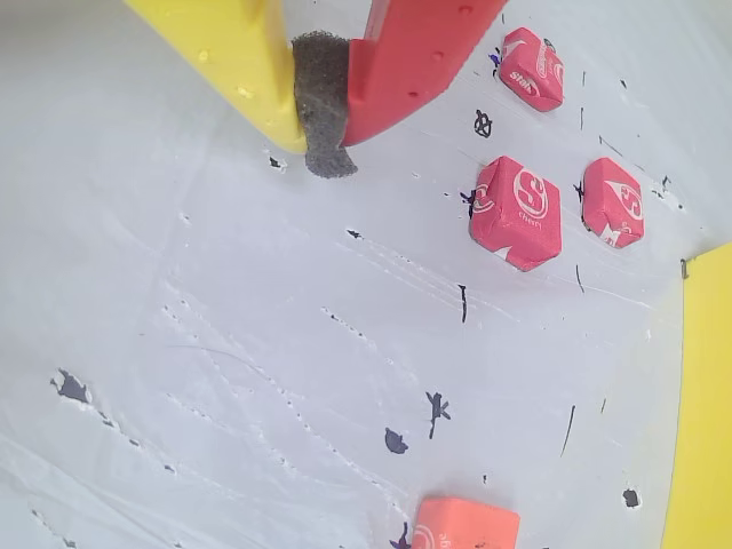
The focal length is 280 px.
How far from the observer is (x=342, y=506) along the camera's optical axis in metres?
0.13

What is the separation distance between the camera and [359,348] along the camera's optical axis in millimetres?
147

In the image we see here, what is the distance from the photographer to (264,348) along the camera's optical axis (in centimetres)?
13.1

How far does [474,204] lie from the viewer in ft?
0.64

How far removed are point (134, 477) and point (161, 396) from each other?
0.096 ft

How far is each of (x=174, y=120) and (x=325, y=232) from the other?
9.0cm

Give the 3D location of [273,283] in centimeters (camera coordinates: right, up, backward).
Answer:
(-4.1, -0.4, -13.8)

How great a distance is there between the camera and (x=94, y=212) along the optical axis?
11.8 cm

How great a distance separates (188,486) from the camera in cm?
11.1

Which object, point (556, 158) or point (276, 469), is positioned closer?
point (276, 469)

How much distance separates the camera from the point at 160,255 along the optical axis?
0.12 metres

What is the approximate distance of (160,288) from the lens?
0.397 ft

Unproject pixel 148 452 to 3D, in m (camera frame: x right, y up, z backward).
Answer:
(-0.081, -0.069, -0.109)

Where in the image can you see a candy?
(514, 205)

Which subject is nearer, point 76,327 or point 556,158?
point 76,327

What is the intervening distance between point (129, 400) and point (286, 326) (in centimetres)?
6.5

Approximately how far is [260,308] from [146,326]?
0.147 ft
